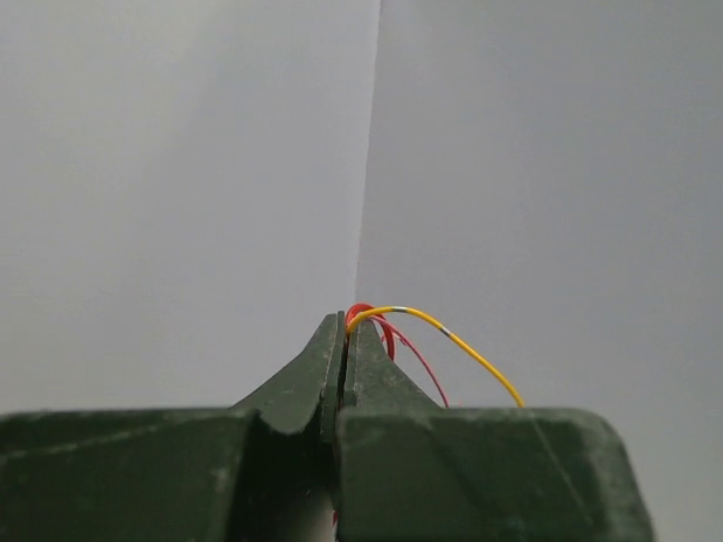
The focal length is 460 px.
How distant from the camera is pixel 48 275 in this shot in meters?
0.389

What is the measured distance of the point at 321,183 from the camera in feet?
1.880

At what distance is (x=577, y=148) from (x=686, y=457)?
1.254 feet

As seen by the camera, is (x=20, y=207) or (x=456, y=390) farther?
(x=456, y=390)

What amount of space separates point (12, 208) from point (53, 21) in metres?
0.165

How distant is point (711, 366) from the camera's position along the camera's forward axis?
485mm

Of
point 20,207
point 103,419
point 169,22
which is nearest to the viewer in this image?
point 103,419

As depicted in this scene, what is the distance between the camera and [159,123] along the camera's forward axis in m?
0.443

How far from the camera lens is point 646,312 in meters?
0.502

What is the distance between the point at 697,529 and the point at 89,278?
0.723m

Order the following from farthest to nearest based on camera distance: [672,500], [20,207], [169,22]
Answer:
1. [672,500]
2. [169,22]
3. [20,207]

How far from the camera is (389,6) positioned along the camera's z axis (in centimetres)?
53.5

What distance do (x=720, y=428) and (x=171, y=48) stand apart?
70.8cm

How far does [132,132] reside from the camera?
16.90 inches

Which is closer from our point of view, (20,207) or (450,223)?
(20,207)

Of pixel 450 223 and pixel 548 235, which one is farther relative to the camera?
pixel 450 223

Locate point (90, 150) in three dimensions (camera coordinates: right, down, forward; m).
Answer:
(-0.242, -0.108, 0.409)

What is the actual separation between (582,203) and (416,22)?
0.914ft

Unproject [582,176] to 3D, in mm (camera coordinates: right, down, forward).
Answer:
(240, -102, 491)

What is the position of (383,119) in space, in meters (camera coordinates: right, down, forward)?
(0.028, -0.189, 0.571)

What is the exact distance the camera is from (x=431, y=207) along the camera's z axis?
57.8cm

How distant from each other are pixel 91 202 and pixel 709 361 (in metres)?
0.643

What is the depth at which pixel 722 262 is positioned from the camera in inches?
18.09
